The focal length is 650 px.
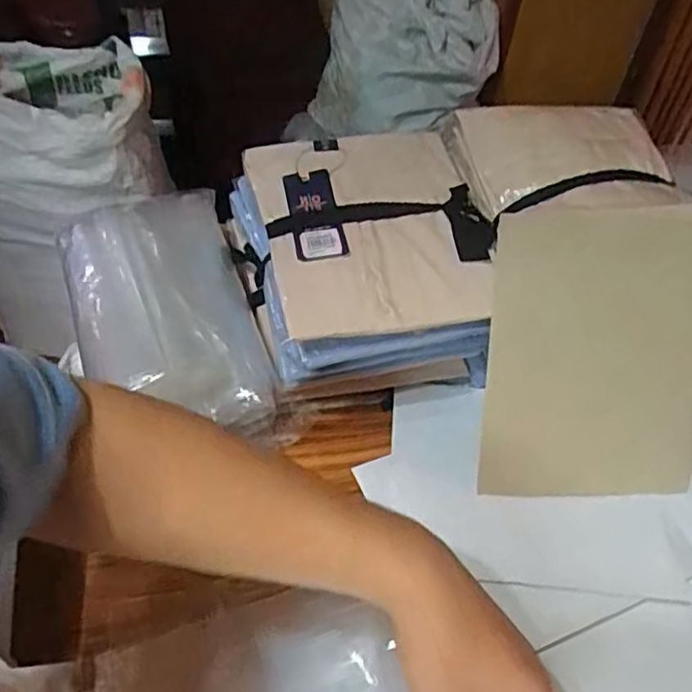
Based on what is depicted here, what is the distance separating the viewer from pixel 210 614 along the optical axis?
50.4cm

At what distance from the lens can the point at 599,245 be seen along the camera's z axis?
57.1 cm

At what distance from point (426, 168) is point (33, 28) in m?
1.08

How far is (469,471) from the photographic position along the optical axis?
23.49 inches

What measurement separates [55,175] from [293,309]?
91.4cm

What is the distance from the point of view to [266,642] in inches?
19.02

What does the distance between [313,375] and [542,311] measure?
218 mm

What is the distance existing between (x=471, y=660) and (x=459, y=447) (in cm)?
26.1

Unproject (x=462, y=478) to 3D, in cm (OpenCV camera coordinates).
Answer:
(10.6, 12.0, 59.6)

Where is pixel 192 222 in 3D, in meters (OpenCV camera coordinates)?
(-0.162, -0.131, 0.690)

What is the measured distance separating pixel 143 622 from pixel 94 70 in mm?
1211

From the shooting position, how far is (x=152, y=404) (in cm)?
36.3

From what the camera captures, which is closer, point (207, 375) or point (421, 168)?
point (207, 375)

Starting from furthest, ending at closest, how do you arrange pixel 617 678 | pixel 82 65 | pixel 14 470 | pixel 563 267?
pixel 82 65
pixel 563 267
pixel 617 678
pixel 14 470

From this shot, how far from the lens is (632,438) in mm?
633

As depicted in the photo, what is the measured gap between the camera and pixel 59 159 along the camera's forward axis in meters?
1.23

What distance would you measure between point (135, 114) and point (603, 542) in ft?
3.53

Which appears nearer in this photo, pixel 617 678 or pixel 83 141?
pixel 617 678

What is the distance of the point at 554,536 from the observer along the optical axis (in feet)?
1.85

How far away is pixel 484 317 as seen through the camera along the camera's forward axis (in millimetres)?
558

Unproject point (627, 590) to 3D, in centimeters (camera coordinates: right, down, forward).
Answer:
(23.3, 20.3, 54.1)

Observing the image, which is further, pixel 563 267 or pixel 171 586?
pixel 563 267

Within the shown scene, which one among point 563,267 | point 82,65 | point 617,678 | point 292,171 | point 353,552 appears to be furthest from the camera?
point 82,65
